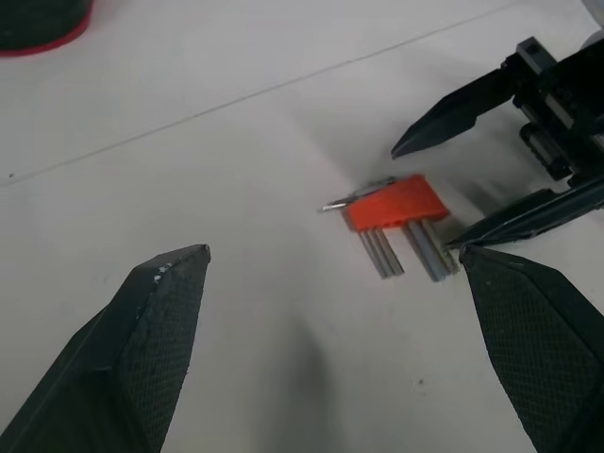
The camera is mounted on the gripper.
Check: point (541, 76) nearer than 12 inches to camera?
Yes
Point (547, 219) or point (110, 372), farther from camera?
Looks like point (547, 219).
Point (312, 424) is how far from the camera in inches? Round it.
Looks like 5 inches.
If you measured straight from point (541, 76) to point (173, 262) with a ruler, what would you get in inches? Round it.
Roughly 7 inches in a straight line.
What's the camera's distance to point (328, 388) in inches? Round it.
It's about 6 inches away.
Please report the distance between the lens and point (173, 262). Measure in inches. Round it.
Its depth is about 3 inches.
